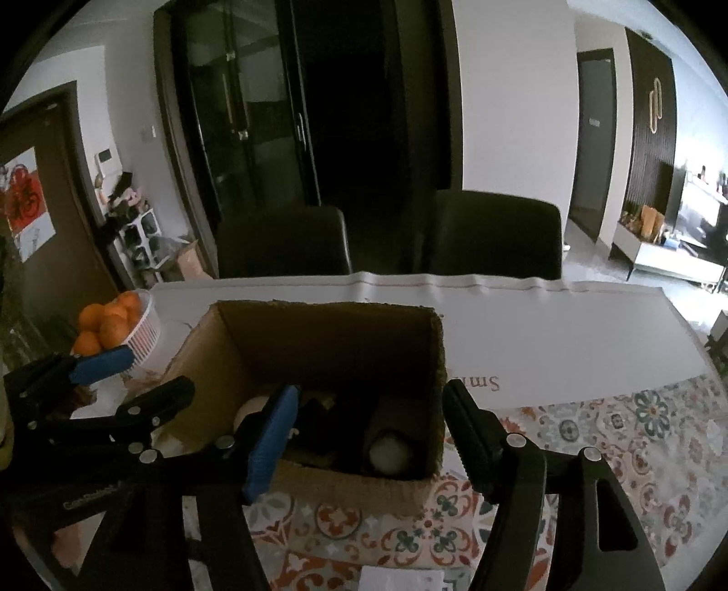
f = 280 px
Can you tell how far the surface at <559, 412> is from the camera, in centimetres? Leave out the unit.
28.4

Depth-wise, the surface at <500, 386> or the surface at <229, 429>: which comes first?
surface at <229, 429>

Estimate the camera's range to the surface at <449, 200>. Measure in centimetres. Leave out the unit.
64.0

